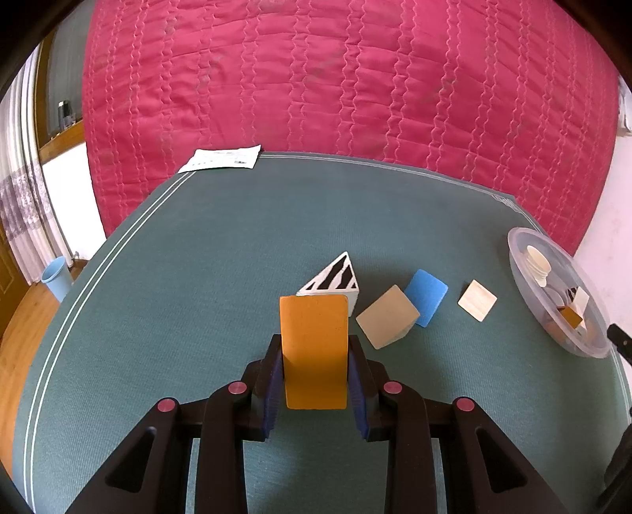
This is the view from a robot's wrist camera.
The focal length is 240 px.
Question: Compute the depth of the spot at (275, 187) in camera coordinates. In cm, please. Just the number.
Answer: 32.2

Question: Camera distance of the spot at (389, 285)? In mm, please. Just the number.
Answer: 204

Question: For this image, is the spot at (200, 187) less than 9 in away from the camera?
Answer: No

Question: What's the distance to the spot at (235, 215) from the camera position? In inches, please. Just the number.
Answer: 10.4

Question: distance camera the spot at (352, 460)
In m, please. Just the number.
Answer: 0.104

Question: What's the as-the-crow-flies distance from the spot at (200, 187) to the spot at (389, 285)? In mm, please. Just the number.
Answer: 300

